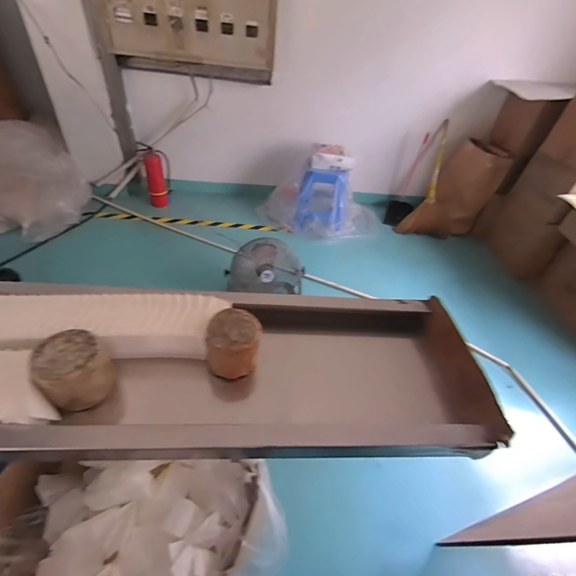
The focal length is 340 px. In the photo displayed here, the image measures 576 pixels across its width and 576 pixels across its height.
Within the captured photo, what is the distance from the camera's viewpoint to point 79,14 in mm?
1912

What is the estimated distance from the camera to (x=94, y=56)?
2.054 meters

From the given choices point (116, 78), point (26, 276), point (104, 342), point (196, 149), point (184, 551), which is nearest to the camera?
point (104, 342)

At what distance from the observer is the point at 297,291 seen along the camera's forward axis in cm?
205.6

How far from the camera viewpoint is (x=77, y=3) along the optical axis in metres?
1.882

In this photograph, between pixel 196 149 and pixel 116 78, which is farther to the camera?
pixel 196 149

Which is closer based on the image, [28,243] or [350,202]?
[28,243]

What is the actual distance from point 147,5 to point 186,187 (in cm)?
111.5

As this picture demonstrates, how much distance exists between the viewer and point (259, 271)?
192.4 centimetres

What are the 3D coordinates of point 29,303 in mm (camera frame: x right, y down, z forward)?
(-458, 26, 600)

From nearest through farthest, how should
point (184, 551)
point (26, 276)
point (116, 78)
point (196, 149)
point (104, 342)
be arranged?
point (104, 342) < point (184, 551) < point (26, 276) < point (116, 78) < point (196, 149)

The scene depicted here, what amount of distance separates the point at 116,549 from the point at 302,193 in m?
2.206

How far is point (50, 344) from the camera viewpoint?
0.512m

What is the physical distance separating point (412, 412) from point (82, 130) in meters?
2.685

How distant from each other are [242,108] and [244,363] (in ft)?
7.871

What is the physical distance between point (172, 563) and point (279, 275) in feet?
4.890

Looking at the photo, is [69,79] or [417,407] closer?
[417,407]

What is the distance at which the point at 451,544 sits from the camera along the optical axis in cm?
122.1

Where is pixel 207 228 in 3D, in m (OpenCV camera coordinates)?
(-0.620, -0.462, 2.574)

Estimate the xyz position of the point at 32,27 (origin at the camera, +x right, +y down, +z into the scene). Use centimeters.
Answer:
(-147.2, -150.1, 190.5)

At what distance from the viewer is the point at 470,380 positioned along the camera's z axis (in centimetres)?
59.9

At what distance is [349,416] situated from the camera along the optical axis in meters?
0.783

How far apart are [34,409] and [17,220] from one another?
2268 mm
